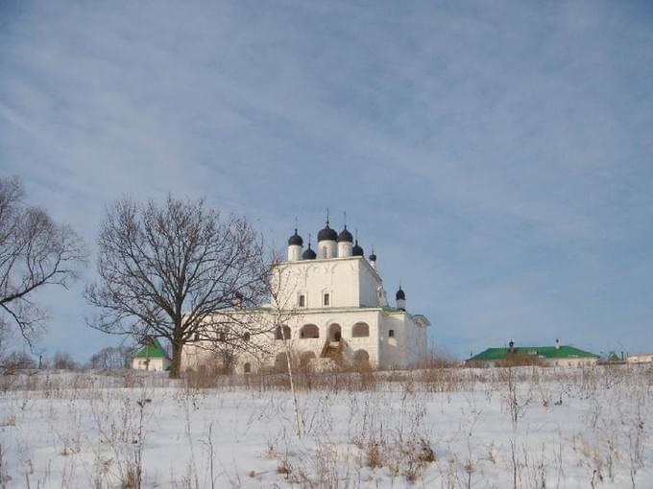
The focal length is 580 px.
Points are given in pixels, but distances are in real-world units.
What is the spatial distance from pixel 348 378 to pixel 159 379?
25.6 feet

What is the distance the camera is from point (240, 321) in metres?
20.6

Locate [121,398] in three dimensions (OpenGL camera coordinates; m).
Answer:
(-3.82, -2.87, -10.80)

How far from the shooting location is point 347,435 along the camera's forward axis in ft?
21.0

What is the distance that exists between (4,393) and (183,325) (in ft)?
30.6

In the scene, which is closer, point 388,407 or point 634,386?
point 388,407

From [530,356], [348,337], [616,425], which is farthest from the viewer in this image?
[348,337]

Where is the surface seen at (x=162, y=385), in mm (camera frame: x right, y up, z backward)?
(-4200, -3634, -14859)

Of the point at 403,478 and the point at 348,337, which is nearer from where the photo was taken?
the point at 403,478

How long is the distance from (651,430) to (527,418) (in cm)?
145

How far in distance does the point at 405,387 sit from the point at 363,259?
42252 millimetres

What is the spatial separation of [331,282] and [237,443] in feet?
154

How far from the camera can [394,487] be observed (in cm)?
462

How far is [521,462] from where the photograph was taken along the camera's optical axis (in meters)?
5.17

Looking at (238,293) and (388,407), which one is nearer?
(388,407)

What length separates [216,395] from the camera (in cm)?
1096

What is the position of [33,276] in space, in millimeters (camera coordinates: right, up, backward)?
(-12227, -1341, -24141)

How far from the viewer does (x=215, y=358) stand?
22.8 m

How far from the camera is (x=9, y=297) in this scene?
23250 mm

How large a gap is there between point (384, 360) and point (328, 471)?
44.7 metres

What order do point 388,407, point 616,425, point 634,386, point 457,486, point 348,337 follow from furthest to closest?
1. point 348,337
2. point 634,386
3. point 388,407
4. point 616,425
5. point 457,486

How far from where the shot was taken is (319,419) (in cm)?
755

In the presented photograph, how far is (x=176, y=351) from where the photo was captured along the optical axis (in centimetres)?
2047
